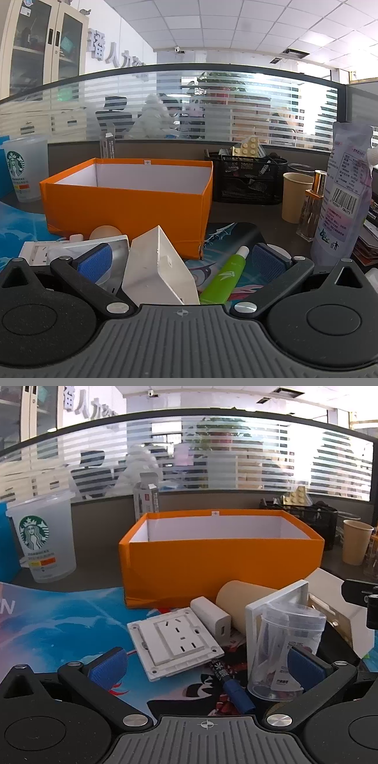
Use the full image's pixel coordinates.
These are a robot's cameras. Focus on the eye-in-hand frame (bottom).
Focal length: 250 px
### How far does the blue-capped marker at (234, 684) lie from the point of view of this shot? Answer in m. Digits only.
0.216

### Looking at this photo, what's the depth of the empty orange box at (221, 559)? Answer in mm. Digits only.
315

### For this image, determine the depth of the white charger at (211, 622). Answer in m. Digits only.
0.271

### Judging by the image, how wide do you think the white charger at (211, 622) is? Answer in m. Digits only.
0.027

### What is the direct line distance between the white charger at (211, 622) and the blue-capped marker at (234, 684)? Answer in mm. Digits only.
78

